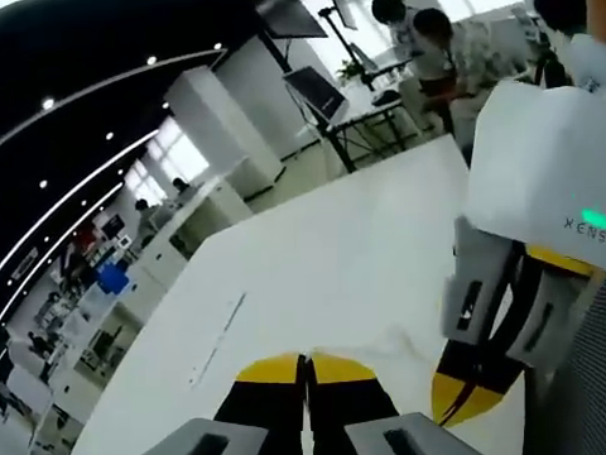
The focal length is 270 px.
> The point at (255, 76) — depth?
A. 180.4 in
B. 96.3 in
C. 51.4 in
A
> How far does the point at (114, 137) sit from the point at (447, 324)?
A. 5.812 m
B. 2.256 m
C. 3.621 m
A
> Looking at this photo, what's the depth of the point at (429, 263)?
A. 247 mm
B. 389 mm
B
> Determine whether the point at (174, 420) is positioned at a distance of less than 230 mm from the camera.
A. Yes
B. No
B
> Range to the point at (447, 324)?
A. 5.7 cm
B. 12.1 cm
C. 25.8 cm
B
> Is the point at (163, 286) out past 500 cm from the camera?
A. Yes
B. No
B
